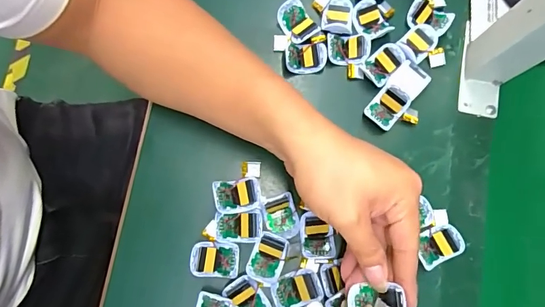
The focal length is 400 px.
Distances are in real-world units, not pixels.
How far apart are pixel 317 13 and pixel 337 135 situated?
178 mm

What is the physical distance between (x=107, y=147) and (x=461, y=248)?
42.2 cm

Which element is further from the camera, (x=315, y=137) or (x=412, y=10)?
(x=412, y=10)

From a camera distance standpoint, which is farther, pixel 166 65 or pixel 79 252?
pixel 79 252

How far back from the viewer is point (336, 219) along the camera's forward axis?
28.0 cm

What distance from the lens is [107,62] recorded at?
0.35 metres

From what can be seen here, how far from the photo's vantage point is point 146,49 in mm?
321

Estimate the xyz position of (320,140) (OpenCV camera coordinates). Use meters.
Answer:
(0.034, -0.009, 0.280)

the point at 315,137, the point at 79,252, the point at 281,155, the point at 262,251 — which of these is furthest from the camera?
the point at 79,252

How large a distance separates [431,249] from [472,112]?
0.14 m

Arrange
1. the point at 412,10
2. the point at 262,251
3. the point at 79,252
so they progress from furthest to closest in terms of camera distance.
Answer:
the point at 79,252, the point at 412,10, the point at 262,251

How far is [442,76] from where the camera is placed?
1.312 feet

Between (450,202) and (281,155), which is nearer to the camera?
(281,155)

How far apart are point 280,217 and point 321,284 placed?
0.07 m

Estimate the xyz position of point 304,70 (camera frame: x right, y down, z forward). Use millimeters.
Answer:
(31, -82, 393)

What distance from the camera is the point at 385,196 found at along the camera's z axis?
27.3cm

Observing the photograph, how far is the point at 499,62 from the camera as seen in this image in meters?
0.35

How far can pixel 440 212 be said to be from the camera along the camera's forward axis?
371 mm

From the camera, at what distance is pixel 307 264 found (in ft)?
1.18

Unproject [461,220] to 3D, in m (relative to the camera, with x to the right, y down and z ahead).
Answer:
(0.176, 0.062, 0.372)

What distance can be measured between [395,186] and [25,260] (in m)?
0.39

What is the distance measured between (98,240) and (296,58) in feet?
1.10

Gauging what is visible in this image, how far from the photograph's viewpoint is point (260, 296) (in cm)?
35.3
